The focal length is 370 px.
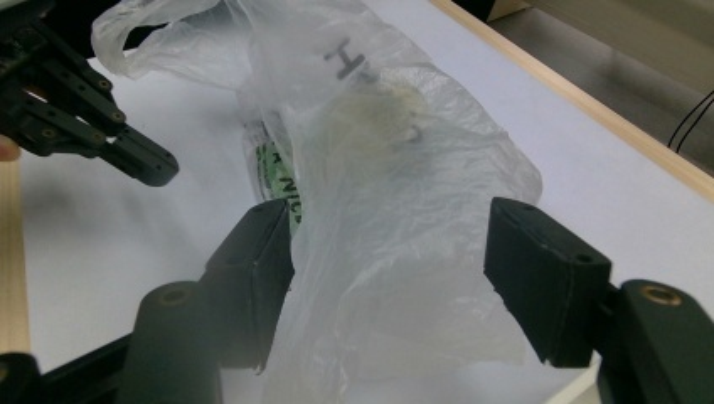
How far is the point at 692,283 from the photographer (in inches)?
10.56

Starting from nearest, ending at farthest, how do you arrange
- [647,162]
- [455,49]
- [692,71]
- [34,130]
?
[34,130], [647,162], [455,49], [692,71]

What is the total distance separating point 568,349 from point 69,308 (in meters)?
0.296

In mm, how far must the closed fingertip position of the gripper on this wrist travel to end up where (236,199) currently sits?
218

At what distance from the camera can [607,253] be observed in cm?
28.1

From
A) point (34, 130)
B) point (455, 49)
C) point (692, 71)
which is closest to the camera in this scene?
point (34, 130)

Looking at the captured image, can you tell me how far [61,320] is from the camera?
241 mm

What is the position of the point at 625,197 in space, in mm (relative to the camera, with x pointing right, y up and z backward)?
(233, 3, -314)

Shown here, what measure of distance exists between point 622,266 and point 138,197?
0.385m

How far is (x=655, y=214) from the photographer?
304mm

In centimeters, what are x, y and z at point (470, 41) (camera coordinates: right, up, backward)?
(14.2, 20.0, -45.4)

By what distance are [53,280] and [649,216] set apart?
0.463 meters

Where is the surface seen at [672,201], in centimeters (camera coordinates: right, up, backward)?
(27.3, 0.0, -31.3)

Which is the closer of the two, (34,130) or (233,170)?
(34,130)

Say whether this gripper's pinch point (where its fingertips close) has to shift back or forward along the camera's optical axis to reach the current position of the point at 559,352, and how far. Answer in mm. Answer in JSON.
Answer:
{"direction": "back", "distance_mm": 40}

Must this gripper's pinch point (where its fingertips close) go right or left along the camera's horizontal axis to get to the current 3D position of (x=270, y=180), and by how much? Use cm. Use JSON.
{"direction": "left", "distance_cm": 7.7}

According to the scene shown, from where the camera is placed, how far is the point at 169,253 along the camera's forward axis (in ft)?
0.891

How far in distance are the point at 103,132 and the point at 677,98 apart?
1.979 metres

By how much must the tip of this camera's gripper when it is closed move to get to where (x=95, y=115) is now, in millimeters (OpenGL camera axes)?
(-172, 61, -115)

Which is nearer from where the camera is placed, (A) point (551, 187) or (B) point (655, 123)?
(A) point (551, 187)

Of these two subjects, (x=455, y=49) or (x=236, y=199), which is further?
(x=455, y=49)

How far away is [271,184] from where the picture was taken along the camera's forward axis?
28.6 cm

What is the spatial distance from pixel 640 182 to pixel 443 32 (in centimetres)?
28.2

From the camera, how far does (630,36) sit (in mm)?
1328

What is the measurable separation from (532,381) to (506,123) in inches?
9.44

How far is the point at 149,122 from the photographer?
14.00 inches

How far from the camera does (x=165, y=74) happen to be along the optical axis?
1.318ft
